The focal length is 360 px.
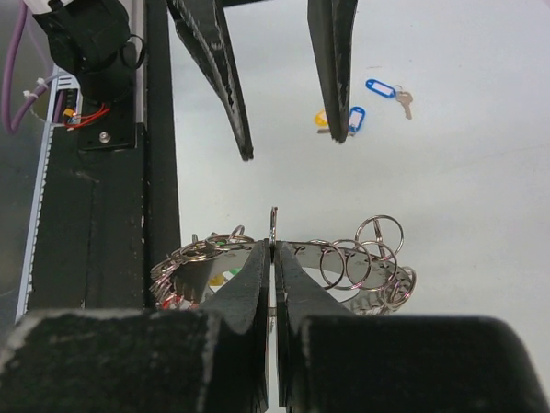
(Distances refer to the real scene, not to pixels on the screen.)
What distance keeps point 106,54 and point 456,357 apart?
1.566ft

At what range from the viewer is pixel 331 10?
4.99 inches

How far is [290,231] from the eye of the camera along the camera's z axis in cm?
43.1

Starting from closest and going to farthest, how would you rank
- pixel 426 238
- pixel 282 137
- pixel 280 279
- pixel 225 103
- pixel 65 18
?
1. pixel 280 279
2. pixel 225 103
3. pixel 65 18
4. pixel 426 238
5. pixel 282 137

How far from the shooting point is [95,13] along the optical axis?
389mm

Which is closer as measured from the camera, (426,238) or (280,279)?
(280,279)

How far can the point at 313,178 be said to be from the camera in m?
0.467

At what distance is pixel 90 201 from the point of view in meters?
0.436

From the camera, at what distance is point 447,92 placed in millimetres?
551

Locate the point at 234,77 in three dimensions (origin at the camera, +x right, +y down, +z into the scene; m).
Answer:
(-0.015, -0.049, 0.136)

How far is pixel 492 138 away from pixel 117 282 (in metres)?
0.533

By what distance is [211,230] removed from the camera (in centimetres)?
43.2

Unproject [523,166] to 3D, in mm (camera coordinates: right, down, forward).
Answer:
(345, -56, 492)

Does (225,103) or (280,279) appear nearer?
(280,279)

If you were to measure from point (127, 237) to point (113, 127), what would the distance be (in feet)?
0.530

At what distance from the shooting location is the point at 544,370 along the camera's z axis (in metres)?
0.369

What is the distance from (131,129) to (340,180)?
0.287 meters
